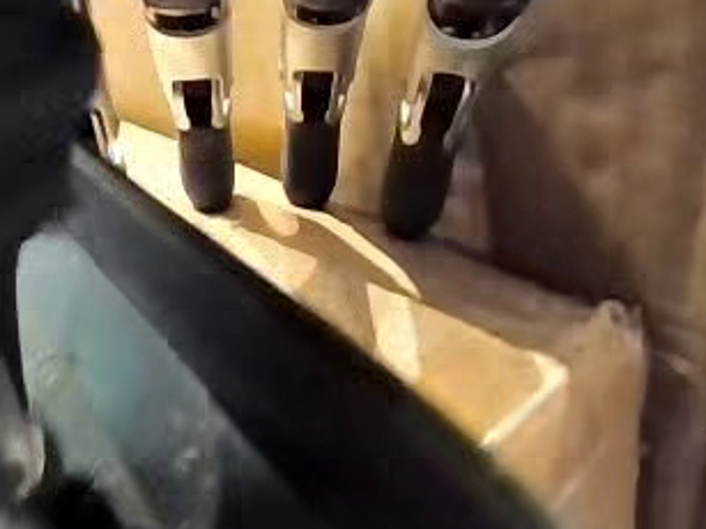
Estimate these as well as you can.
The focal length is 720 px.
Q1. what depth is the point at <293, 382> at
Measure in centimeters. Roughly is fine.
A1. 10 centimeters

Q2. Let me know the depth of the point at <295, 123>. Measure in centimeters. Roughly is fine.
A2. 16 centimeters

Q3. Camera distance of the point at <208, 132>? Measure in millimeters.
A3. 162 millimeters

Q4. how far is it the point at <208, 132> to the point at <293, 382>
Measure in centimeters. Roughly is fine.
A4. 8 centimeters

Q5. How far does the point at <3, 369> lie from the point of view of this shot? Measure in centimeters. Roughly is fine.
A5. 7 centimeters

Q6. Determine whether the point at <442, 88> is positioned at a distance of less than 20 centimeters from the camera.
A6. yes

